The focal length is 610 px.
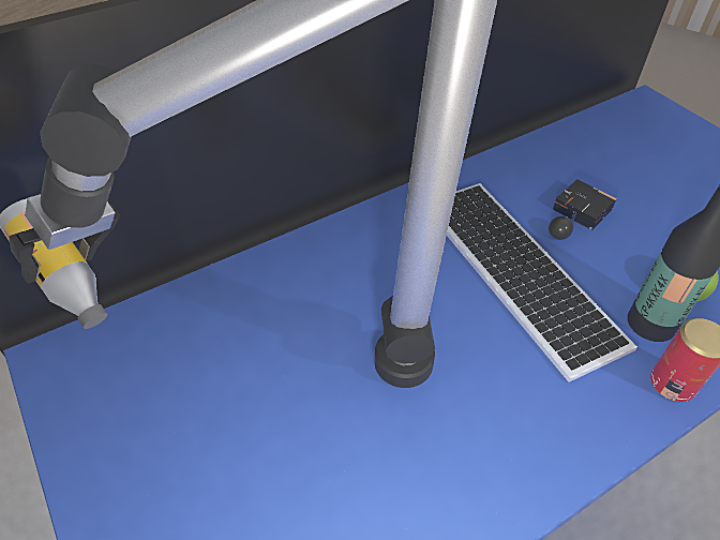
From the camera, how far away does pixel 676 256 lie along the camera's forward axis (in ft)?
2.805

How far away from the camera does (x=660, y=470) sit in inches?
63.10

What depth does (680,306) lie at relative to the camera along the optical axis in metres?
0.906

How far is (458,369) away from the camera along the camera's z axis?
0.935m

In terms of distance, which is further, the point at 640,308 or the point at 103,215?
the point at 640,308

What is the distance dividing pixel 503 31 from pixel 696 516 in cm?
125.8

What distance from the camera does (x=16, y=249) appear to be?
629 millimetres

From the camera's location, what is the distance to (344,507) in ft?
2.602

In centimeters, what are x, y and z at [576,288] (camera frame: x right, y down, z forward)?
(36.0, 3.1, 102.2)

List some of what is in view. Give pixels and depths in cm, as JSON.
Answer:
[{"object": "can", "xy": [690, 359], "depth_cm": 83.0}, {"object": "bottle", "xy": [59, 271], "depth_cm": 70.2}, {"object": "box", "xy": [584, 204], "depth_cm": 114.4}, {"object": "ball", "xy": [560, 227], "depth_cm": 109.2}]

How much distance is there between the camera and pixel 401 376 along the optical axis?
88.8cm

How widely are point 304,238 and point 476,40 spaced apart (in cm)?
64.1

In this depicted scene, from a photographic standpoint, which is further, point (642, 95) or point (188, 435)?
point (642, 95)

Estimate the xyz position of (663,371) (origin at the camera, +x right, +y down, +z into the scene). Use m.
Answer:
(0.435, 0.145, 0.882)

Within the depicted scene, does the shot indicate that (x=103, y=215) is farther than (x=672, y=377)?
No

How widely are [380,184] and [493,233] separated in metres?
0.255

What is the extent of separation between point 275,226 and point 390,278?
246 mm

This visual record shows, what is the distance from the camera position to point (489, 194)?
46.62 inches
